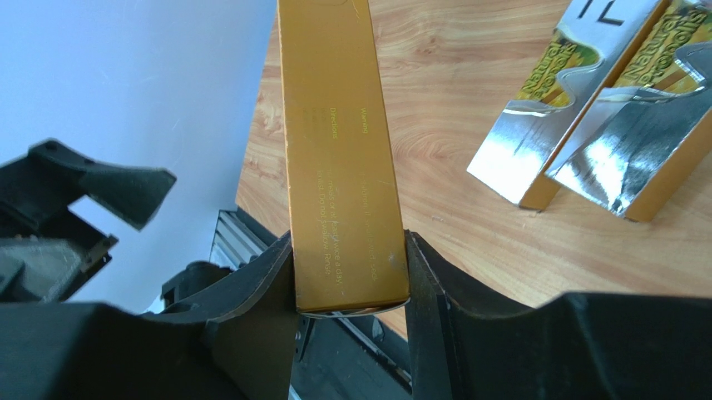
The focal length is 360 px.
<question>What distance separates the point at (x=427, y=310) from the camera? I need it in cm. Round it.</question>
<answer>around 9 cm</answer>
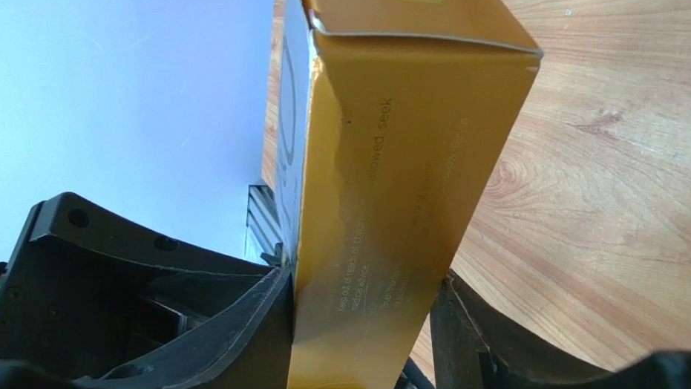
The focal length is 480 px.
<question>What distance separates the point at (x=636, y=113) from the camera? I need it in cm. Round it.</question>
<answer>around 20 cm</answer>
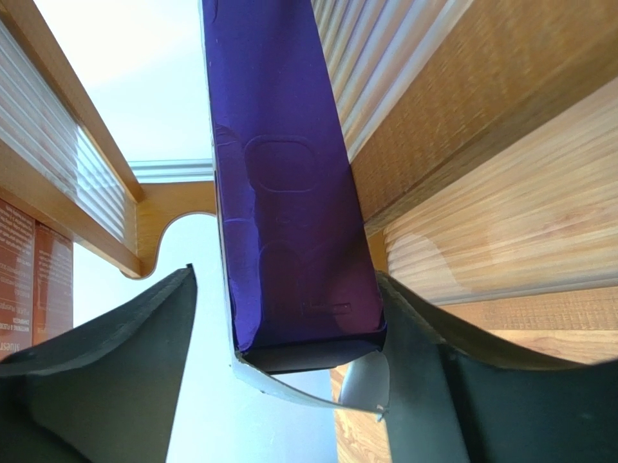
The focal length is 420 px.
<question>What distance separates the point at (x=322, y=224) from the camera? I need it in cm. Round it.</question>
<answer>around 11 cm</answer>
